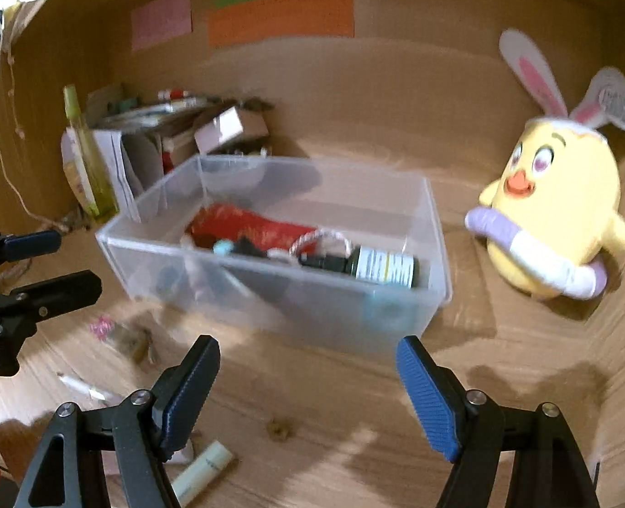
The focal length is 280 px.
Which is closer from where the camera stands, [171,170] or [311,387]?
[311,387]

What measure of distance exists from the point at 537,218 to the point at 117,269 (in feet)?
1.170

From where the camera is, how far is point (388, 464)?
0.427 feet

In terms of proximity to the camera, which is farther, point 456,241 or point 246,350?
point 456,241

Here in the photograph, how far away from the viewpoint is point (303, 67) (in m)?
0.302

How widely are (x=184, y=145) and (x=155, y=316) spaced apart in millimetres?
229

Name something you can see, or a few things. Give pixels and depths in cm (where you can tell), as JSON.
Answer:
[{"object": "pink cap", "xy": [104, 327], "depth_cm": 19.8}, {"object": "clear plastic bin", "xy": [275, 294]}, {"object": "pale tube", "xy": [202, 472], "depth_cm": 11.3}, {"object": "yellow-green spray bottle", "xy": [85, 161], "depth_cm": 27.8}, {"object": "red packet", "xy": [247, 225], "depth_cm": 28.8}, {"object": "dark bottle", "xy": [375, 264], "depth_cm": 20.4}]

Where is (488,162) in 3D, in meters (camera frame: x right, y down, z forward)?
(0.220, -0.117, 0.290)

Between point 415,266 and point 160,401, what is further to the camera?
point 415,266

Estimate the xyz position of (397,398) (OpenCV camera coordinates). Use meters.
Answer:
(0.058, 0.096, 0.165)

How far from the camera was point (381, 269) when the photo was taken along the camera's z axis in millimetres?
203

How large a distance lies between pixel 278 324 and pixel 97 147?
1.151 feet

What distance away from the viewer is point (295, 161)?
0.276 meters

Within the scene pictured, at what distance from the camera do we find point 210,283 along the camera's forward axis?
0.182 m

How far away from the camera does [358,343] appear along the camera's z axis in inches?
7.34

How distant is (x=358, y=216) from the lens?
298 mm

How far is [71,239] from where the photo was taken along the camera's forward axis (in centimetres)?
31.6

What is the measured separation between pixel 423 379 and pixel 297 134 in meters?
0.353
